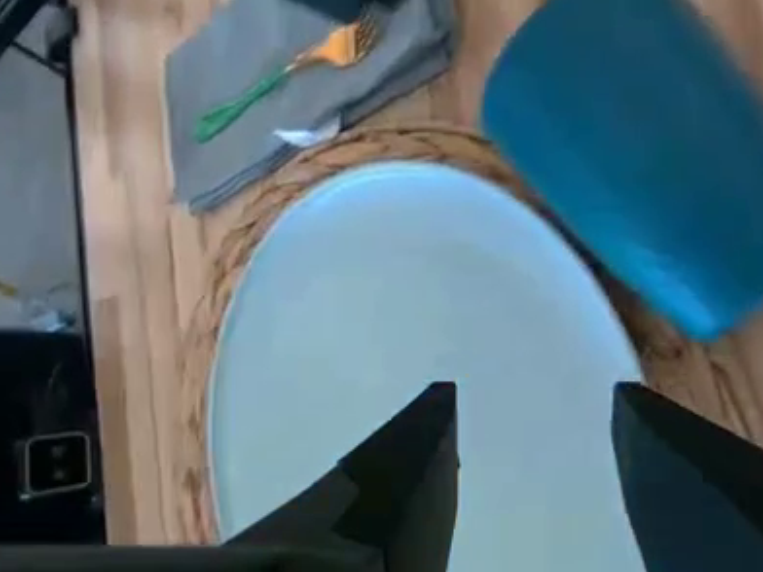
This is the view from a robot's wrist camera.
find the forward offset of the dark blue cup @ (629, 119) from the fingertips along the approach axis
87 mm
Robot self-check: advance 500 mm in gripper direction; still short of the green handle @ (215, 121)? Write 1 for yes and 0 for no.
0
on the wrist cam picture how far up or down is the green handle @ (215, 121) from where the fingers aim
up 24 mm
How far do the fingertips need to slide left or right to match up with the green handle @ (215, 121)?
left 179 mm
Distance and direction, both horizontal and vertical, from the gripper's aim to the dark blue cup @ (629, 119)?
right 32 mm, up 42 mm
